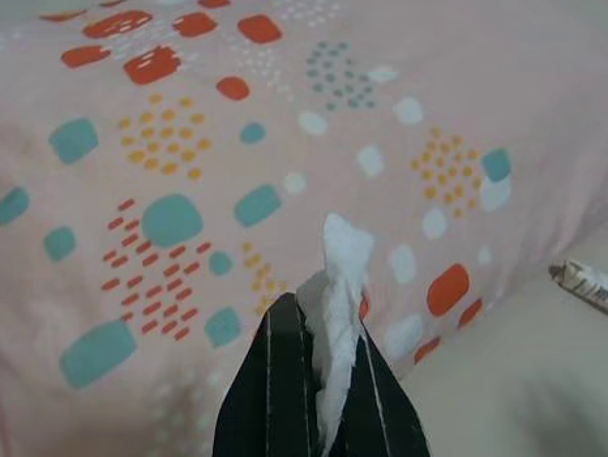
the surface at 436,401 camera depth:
0.363 m
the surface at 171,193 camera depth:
0.270 m
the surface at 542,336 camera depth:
0.411 m
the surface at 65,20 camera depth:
0.345 m
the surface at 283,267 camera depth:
0.278 m
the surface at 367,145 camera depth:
0.322 m
